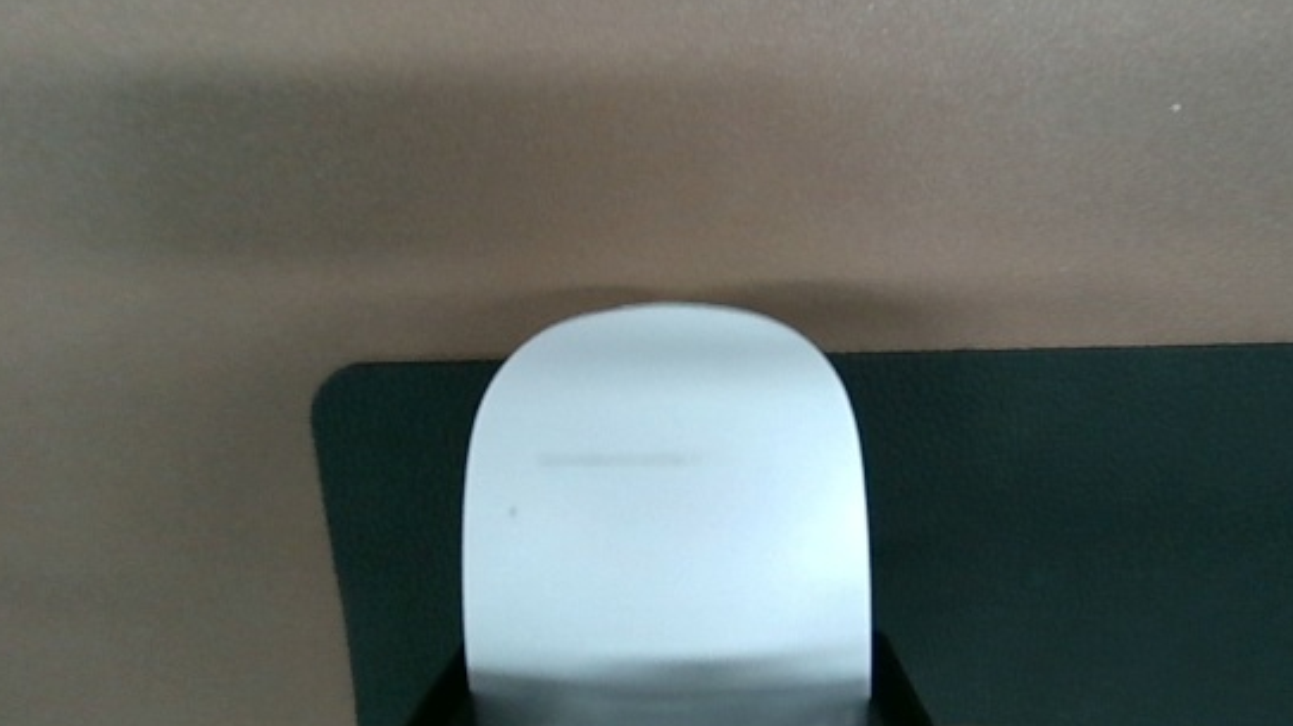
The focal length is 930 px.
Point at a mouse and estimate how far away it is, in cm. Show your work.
Pixel: (665, 555)
Edges: (463, 595), (870, 595)
Size in pixels = 870 - 463 = 407 px
True size ~ 6.2 cm
Distance from the camera = focal length * true size / size in pixels = 930 * 6.2 / 407 = 14.2 cm
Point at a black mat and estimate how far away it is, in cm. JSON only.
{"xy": [1113, 555], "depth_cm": 18.4}
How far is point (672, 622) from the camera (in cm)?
14.1
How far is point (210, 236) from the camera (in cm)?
15.6
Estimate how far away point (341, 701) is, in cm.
18.5
